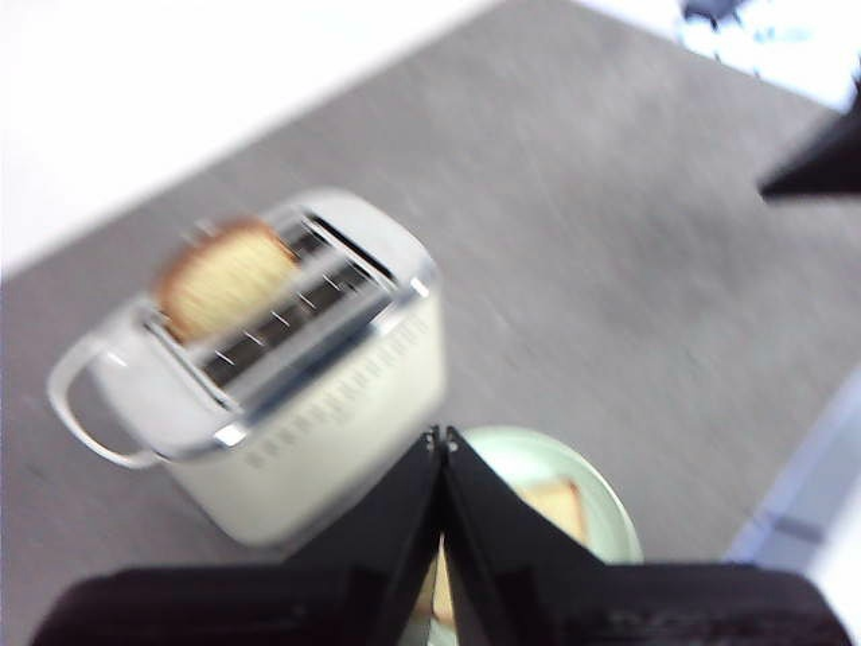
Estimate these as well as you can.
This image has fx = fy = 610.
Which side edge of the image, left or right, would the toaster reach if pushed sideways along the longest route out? right
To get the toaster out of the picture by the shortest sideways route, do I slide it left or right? left
